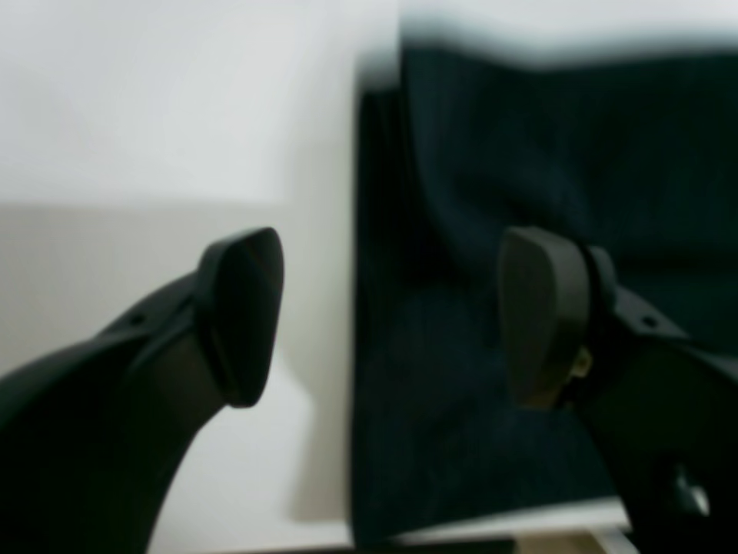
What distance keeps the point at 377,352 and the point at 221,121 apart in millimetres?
105

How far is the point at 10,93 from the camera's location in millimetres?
153

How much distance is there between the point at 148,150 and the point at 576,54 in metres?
0.162

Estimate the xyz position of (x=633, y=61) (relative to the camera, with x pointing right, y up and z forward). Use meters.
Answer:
(0.103, 0.084, 0.155)

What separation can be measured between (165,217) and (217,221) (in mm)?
18

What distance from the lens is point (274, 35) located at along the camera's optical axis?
0.149 meters

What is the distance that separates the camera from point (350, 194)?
6.29 inches

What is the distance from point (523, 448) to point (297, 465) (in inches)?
3.90

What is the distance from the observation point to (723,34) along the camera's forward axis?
0.150m

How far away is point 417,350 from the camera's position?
0.563ft

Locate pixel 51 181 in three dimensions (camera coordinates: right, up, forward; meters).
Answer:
(-0.112, 0.034, 0.157)

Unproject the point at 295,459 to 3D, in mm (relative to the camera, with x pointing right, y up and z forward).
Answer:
(-31, -78, 180)

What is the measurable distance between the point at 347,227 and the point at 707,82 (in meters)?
0.156

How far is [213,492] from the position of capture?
0.183m

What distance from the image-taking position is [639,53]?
15.3 centimetres

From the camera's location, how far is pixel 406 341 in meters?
0.171

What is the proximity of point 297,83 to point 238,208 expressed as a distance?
1.96 inches

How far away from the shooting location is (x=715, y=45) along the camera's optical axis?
151 mm
